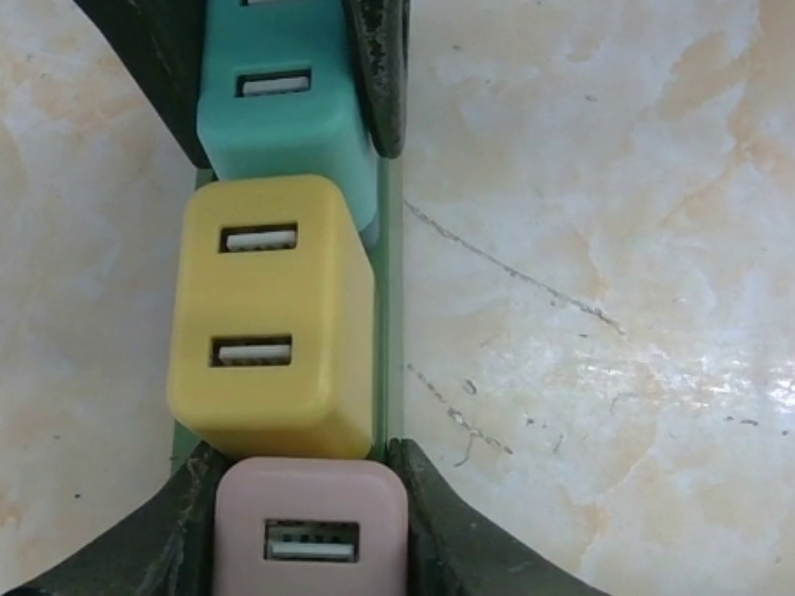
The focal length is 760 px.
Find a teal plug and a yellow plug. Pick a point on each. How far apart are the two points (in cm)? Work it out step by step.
Teal plug: pixel (281, 126), depth ≈ 11.4 cm
Yellow plug: pixel (271, 325), depth ≈ 10.8 cm
Gap in the image plane ≈ 3.0 cm
Depth gap = 11.4 - 10.8 = 0.6 cm
Straight-line distance = √(gap in the image plane² + depth gap²) = √(3.0² + 0.6²) = 3.1 cm
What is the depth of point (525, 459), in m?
0.174
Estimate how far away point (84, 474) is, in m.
0.191
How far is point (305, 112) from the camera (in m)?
0.114
